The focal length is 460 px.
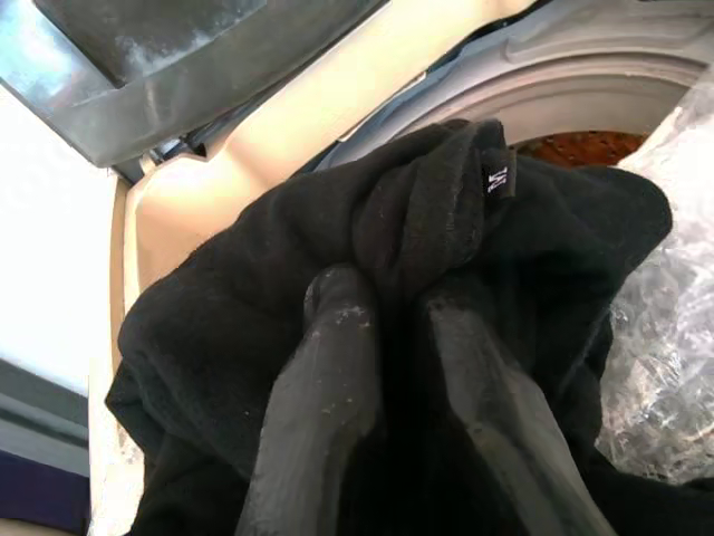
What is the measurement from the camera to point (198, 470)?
0.096 meters

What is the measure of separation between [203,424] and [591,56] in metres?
0.440

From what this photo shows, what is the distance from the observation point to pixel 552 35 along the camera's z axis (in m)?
0.415

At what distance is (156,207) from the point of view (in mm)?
369

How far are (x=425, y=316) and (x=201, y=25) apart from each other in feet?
1.198

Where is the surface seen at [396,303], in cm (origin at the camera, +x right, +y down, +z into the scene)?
(0.6, 0.7, 8.2)

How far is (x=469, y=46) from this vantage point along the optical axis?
0.448m

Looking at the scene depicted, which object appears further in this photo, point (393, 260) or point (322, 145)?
point (322, 145)

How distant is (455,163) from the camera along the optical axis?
8.4cm

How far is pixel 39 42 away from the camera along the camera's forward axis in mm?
317

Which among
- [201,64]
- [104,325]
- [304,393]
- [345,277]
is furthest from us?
[201,64]

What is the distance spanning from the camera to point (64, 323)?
2.089 feet

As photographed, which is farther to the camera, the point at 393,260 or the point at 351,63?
the point at 351,63

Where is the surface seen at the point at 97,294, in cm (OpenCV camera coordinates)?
(-16.9, 1.8, 28.6)

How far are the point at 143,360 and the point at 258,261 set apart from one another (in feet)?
0.110

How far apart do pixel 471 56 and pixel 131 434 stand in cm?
44.8

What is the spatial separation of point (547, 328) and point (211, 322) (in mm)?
71

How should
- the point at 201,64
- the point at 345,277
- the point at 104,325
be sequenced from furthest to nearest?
the point at 201,64
the point at 104,325
the point at 345,277

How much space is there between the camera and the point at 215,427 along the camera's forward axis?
0.091m

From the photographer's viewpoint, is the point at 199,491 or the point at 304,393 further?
the point at 199,491

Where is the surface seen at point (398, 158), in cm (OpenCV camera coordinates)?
(0.8, -2.4, 10.1)

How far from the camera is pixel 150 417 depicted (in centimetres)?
11.3

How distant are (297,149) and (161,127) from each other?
115 millimetres
